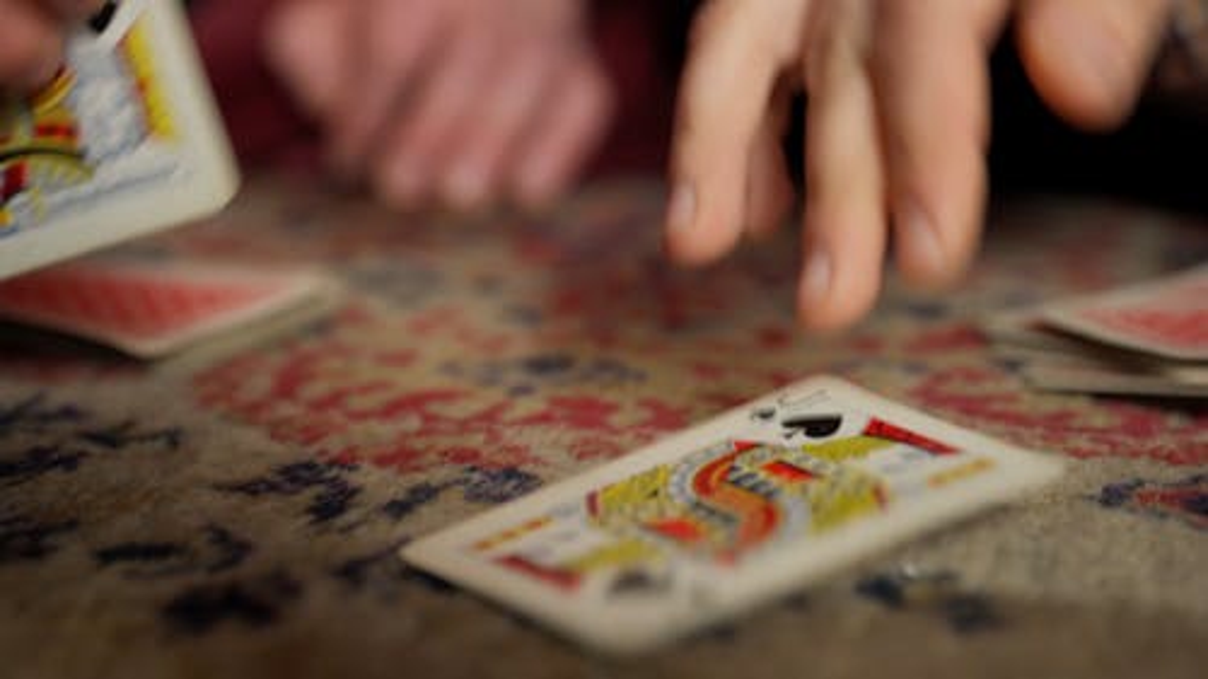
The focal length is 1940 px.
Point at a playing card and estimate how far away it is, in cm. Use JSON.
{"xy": [726, 513], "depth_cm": 30.7}
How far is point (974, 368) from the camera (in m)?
0.39
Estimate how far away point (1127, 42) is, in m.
0.34
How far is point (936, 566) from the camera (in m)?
0.30
